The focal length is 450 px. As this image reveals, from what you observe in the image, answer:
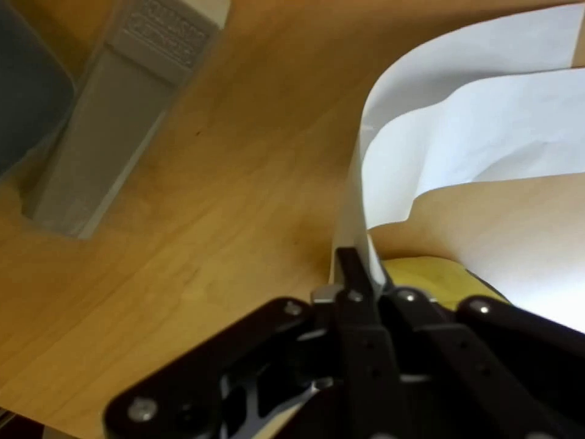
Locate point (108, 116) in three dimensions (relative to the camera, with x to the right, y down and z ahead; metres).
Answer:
(-0.068, -0.038, 0.163)

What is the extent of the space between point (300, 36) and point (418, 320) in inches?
6.33

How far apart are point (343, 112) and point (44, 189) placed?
156mm

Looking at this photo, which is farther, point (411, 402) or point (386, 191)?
point (386, 191)

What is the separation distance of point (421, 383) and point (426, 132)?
0.187m

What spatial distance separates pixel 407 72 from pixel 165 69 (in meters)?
0.138

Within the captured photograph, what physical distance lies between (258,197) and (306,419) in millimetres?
186

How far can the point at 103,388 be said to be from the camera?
0.305 metres

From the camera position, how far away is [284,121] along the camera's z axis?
0.243m

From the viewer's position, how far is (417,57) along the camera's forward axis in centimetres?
24.1

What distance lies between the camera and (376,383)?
3.40 inches

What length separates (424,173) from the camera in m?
0.278

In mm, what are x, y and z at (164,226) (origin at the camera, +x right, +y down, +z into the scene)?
(-73, 4, 254)

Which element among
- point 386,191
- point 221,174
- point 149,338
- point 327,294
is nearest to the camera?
point 327,294

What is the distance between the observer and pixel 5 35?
0.158 meters

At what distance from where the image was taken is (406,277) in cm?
30.0

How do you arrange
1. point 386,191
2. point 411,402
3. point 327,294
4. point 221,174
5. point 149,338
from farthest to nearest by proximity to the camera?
1. point 149,338
2. point 386,191
3. point 221,174
4. point 327,294
5. point 411,402

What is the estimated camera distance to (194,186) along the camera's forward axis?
0.810 ft

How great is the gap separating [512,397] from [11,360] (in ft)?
0.953

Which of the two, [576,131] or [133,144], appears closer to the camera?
[133,144]

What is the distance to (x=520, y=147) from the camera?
0.961ft

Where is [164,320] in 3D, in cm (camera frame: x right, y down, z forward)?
(-8.4, 6.6, 29.0)

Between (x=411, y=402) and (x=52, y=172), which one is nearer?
(x=411, y=402)
